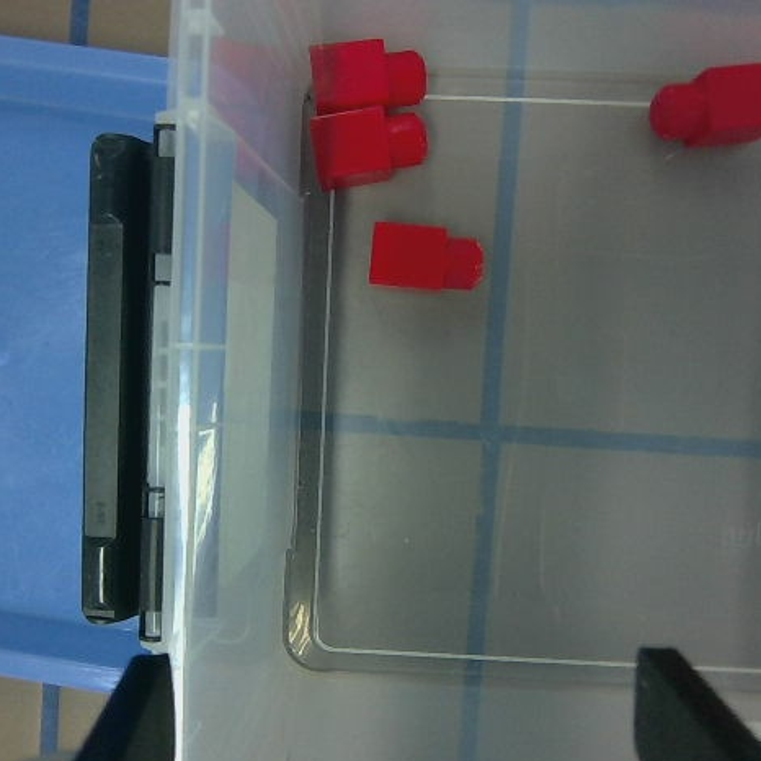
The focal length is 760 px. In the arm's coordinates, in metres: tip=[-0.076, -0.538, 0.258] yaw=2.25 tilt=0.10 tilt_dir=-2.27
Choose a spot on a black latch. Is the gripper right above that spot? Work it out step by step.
Black latch: at (116, 374)
Where the gripper would land: (377, 495)
Gap right in the picture: about -0.093 m
Gap up in the picture: about 0.065 m
Picture right, in the arm's axes = (cos(yaw), sin(yaw)) = (cos(2.25), sin(2.25)) = (-0.628, 0.778)
Picture up, in the arm's axes = (-sin(yaw), cos(yaw)) = (-0.778, -0.628)
Move = gap right * picture right + gap up * picture up = -0.093 * (-0.628, 0.778) + 0.065 * (-0.778, -0.628) = (0.008, -0.113) m
Target = tip + move = (-0.076, -0.538) + (0.008, -0.113) = (-0.068, -0.651) m
Distance to move = sqrt(0.008^2 + (-0.113)^2) = 0.113 m
Lined up (within 0.02 m)? 0.113 >= 0.02, so no
